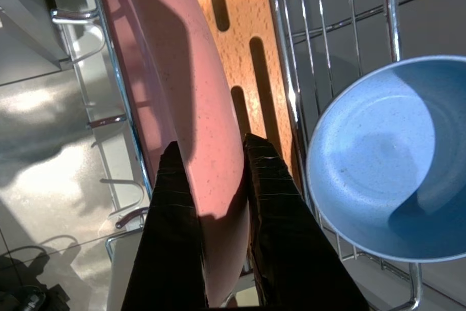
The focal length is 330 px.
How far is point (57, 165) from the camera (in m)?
0.682
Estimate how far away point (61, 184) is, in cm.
69.4
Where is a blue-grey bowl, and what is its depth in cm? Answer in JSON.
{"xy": [397, 157], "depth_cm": 22.6}
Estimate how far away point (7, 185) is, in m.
0.722
